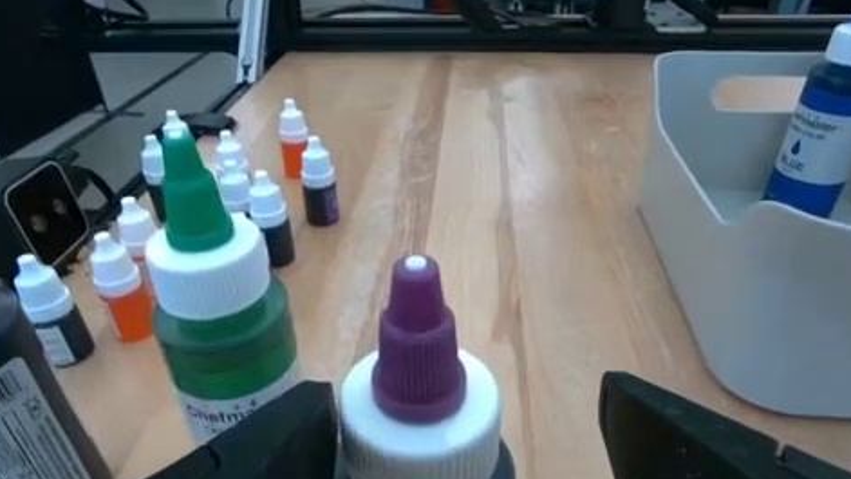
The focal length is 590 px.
Which one, the blue-tipped bottle seen at (848, 84) or the green bottle seen at (224, 333), is not the rightmost of the two?
The green bottle

If pixel size alone were used to judge real size, would that method overestimate or underestimate the blue-tipped bottle seen at (848, 84) relative to the green bottle seen at (224, 333)?
Underestimate

To drop the white cap seen at (44, 293) out of the shot soonest, which way should the camera pan, right or left?
Right

From the camera's view, would pushing the white cap seen at (44, 293) on its left side make it slide toward the green bottle seen at (224, 333)?
Yes

A gripper starting at the camera moves straight at a fixed speed. Which of the white cap seen at (44, 293) or the green bottle seen at (224, 333) takes less time to reach?
The green bottle

